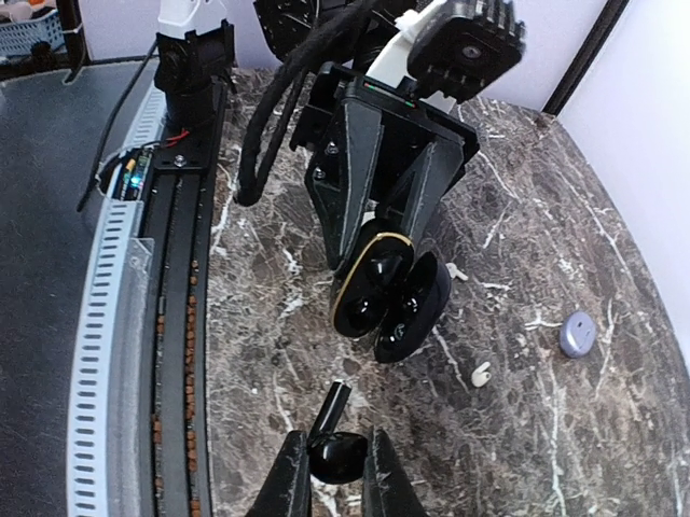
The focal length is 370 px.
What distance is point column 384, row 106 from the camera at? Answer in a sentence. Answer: Point column 384, row 106 has a depth from the camera of 6.8 in.
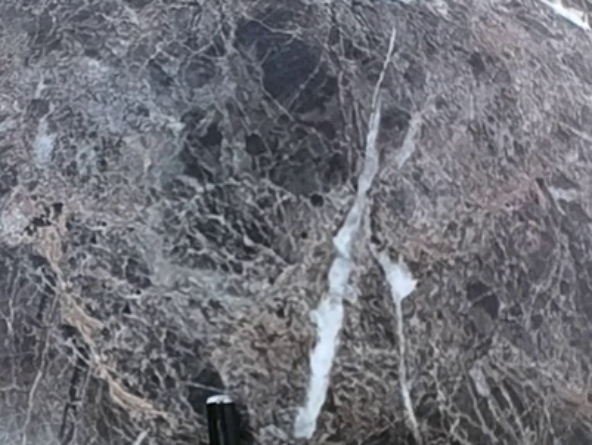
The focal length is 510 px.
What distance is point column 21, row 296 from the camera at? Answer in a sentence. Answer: Point column 21, row 296 has a depth from the camera of 4.3 in.
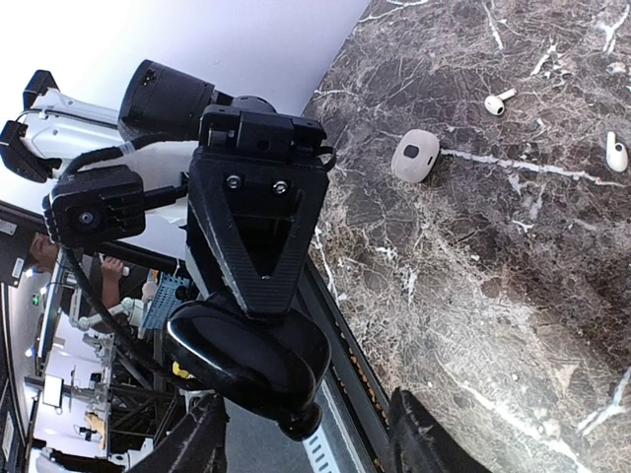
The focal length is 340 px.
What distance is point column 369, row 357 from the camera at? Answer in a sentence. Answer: Point column 369, row 357 has a depth from the camera of 11.7 in.
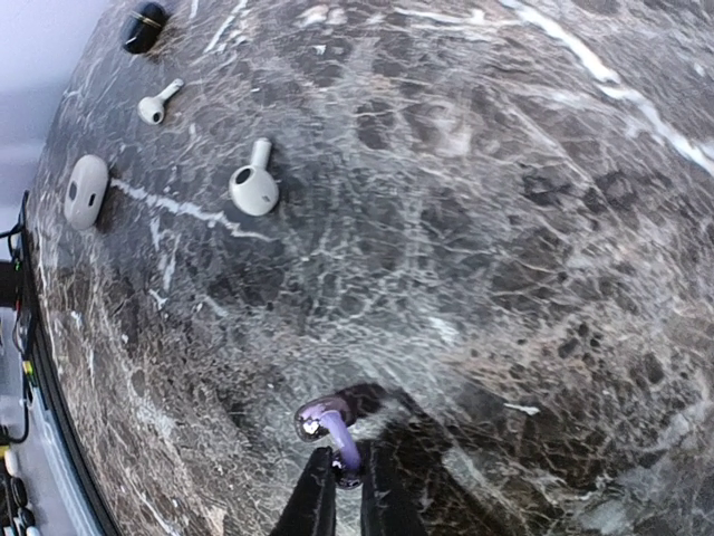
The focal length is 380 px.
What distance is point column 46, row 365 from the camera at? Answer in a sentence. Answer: Point column 46, row 365 has a depth from the camera of 11.9 in.
